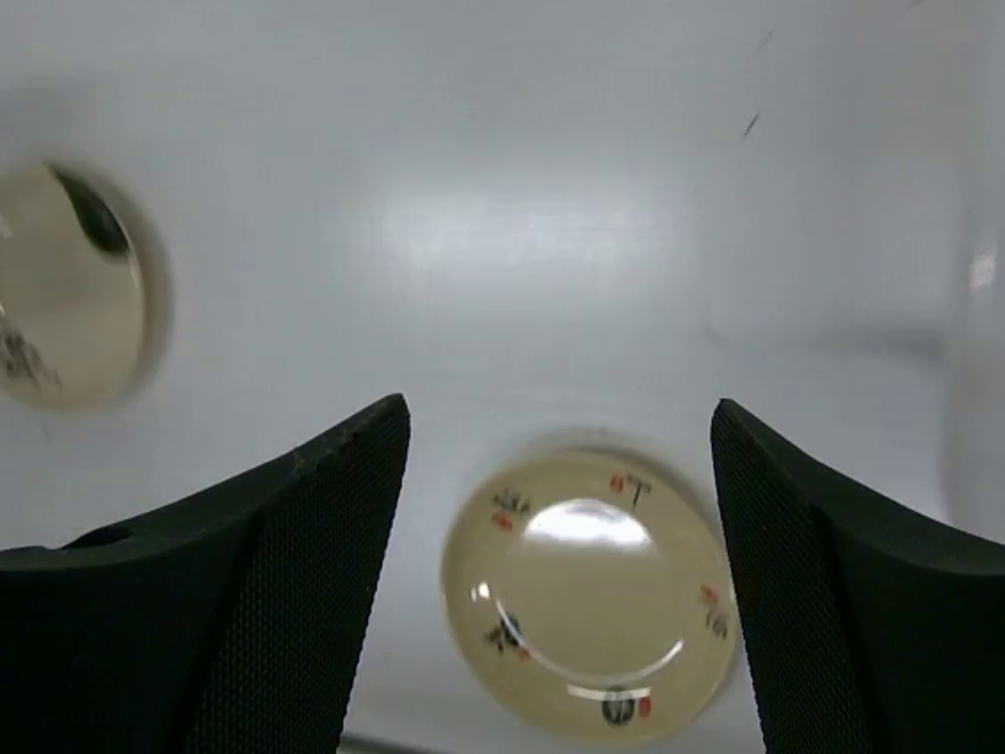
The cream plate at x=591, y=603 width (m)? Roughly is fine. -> 0.15m.
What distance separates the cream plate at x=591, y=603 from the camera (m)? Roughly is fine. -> 0.35m.
